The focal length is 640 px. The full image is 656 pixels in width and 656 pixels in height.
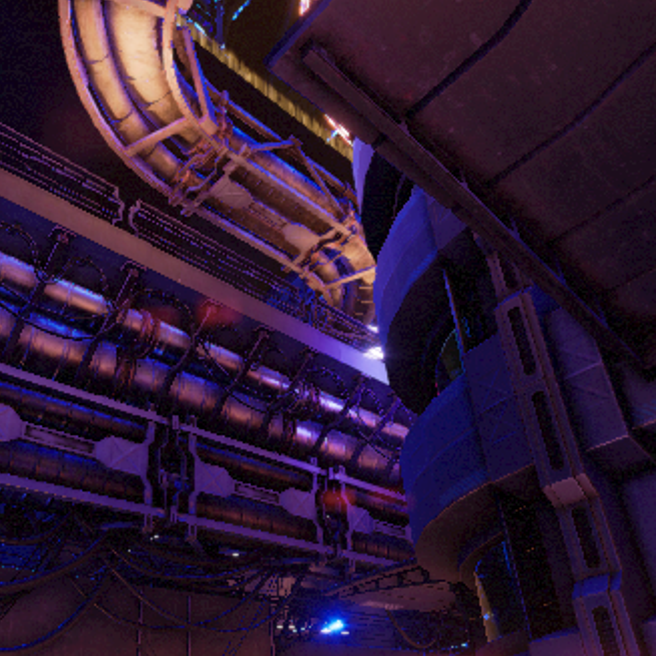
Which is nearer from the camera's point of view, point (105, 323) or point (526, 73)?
point (526, 73)

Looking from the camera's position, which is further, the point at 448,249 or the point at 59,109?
the point at 59,109

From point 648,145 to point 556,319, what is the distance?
95.6 inches

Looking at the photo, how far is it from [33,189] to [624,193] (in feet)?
34.8

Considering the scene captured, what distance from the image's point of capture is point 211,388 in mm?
15825

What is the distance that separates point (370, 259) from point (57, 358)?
39.6 ft

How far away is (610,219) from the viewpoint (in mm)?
4915

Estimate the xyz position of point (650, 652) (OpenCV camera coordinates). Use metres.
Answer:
(2.47, 2.52, 4.79)

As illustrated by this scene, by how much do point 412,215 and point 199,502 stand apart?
8481mm

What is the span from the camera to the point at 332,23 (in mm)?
3484

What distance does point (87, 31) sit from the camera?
15201 millimetres

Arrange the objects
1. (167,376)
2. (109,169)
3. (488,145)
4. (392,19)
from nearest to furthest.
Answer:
(392,19), (488,145), (167,376), (109,169)

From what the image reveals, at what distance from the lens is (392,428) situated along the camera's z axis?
1901 centimetres

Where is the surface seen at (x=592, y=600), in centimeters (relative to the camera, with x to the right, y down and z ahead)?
(213, 223, 507)

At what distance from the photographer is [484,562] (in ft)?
25.0

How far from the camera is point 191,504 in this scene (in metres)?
13.4

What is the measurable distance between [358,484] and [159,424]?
256 inches

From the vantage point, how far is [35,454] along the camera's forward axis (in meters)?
11.8

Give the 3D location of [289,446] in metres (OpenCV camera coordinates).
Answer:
(-1.07, 3.29, 17.09)

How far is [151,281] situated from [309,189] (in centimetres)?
799

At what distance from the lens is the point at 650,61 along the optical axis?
156 inches

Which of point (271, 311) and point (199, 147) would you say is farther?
point (199, 147)

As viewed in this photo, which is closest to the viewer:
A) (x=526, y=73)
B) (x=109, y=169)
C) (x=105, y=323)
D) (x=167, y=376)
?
(x=526, y=73)
